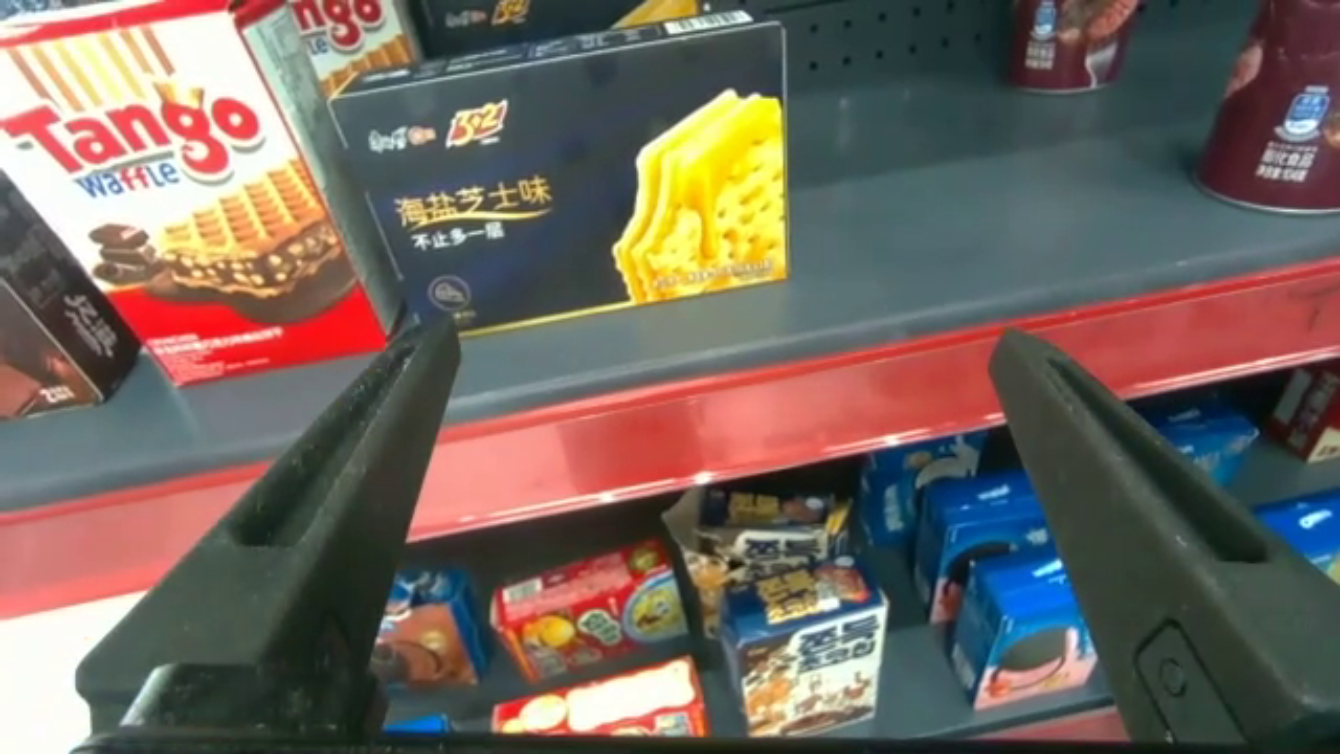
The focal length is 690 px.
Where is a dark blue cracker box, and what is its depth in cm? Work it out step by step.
Pixel: (568, 181)
Opposite edges: (373, 211), (786, 141)
Apparent size = sqrt((786 - 373)^2 + (211 - 141)^2) = 419 px
Actual size: about 15.3 cm
Depth = focal length * actual size / apparent size = 690 * 15.3 / 419 = 25.2 cm
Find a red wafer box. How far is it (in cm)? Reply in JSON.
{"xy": [189, 189], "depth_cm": 23.8}
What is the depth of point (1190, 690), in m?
0.08
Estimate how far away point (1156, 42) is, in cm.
48.5
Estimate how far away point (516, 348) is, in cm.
27.7
